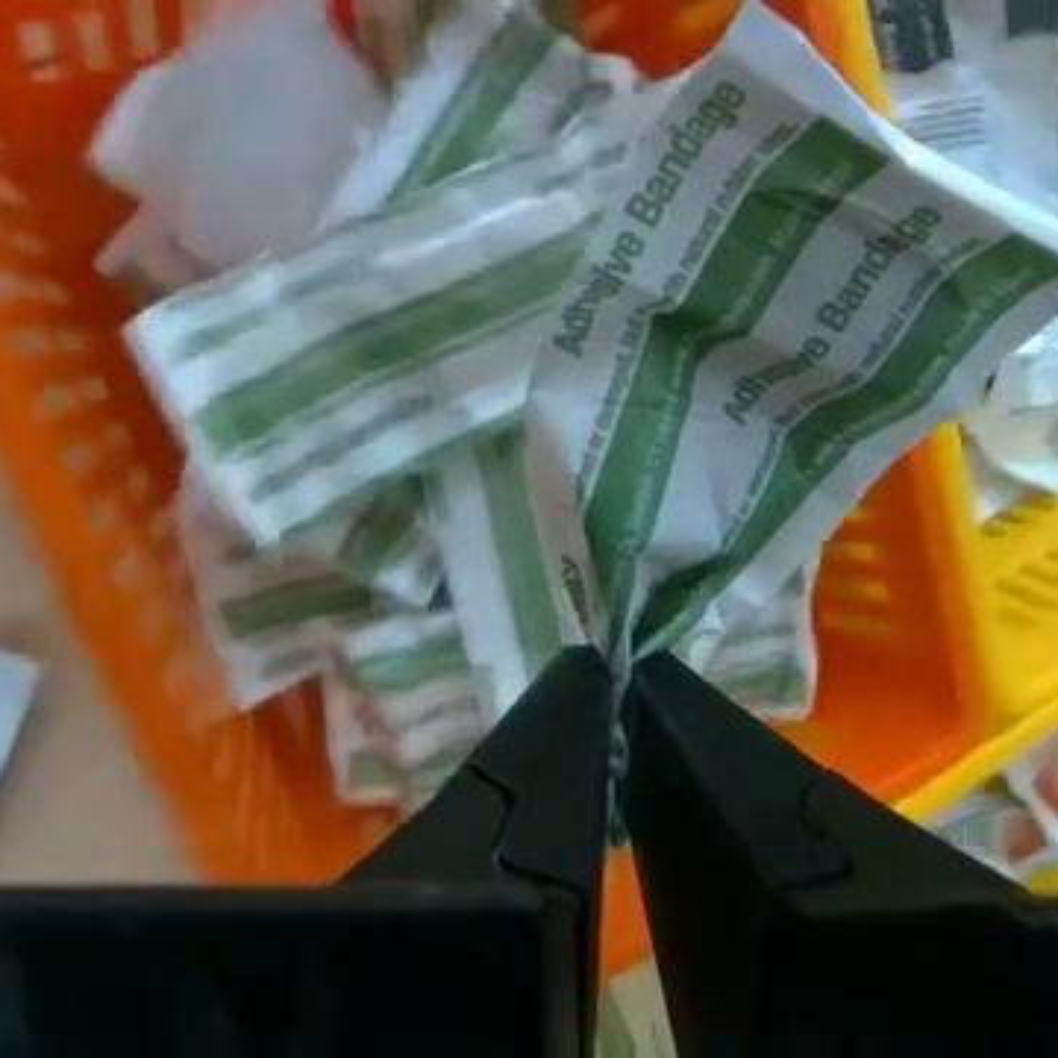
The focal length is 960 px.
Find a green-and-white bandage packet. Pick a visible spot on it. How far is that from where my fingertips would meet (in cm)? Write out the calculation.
Where the fingertips would meet: at (610, 703), depth ~ 11.0 cm
Green-and-white bandage packet: at (803, 295), depth ~ 9.5 cm
Forward = object depth - fingertip depth = 9.5 - 11.0 = -1.5 cm
Right of the fingertips ~ 1.8 cm
Down from the fingertips ~ -4.3 cm
Straight-line distance = sqrt(forward**2 + right**2 + down**2) = sqrt((-1.5)**2 + 1.8**2 + (-4.3)**2) = 4.9 cm
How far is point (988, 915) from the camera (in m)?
0.036
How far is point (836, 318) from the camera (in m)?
0.095
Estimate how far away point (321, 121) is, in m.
0.120
